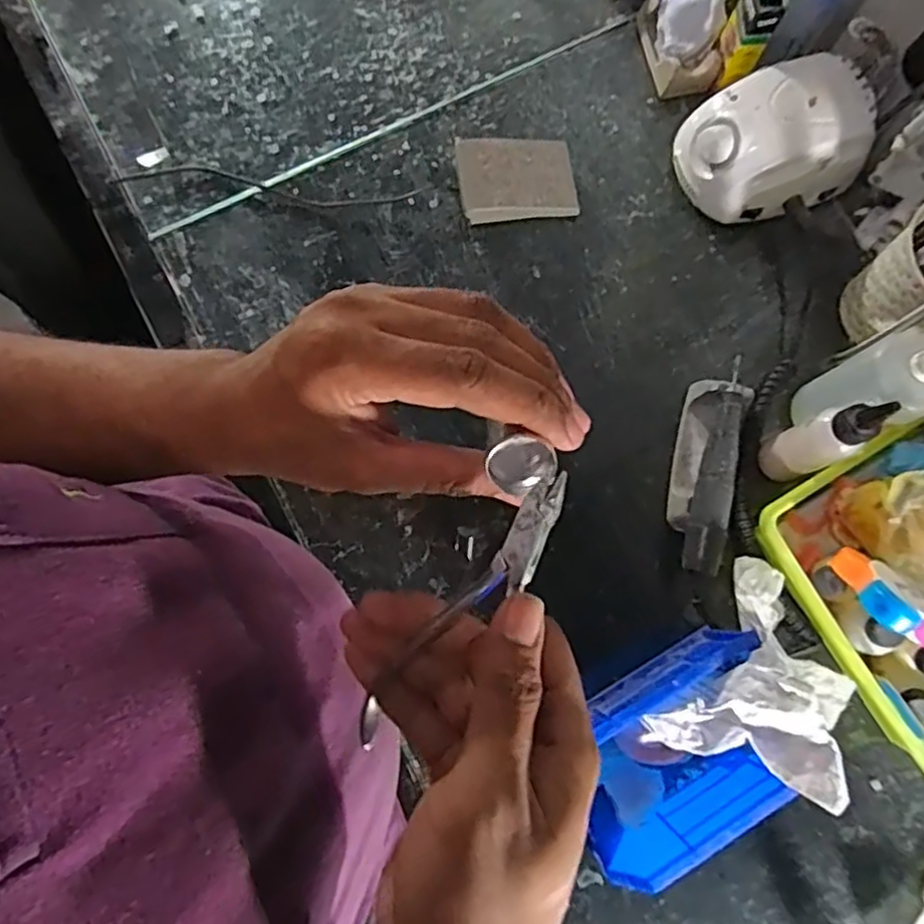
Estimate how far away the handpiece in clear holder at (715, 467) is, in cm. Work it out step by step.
Endpoints: (738, 355), (698, 573)
Actual span ≈ 17.8 cm
Span in the image = √((738 - 698)² + (573 - 355)²) = 222 px
Focal length ≈ 680 px
Distance = focal length × actual span / span in the image = 680 × 17.8 / 222 = 54.5 cm
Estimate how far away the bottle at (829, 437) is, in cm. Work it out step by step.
Endpoints: (760, 470), (900, 405)
Actual span ≈ 11.1 cm
Span in the image = √((900 - 760)² + (470 - 405)²) = 154 px
Distance = focal length × actual span / span in the image = 680 × 11.1 / 154 = 49.0 cm
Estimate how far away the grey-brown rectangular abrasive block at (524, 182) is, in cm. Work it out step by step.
Endpoints: (457, 182), (574, 182)
Actual span ≈ 10.2 cm
Span in the image = 574 - 457 = 117 px
Distance = focal length × actual span / span in the image = 680 × 10.2 / 117 = 59.3 cm
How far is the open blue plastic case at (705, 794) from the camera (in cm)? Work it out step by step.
Endpoints: (692, 632), (692, 871)
Actual span ≈ 16.9 cm
Span in the image = 871 - 632 = 239 px
Distance = focal length × actual span / span in the image = 680 × 16.9 / 239 = 48.1 cm
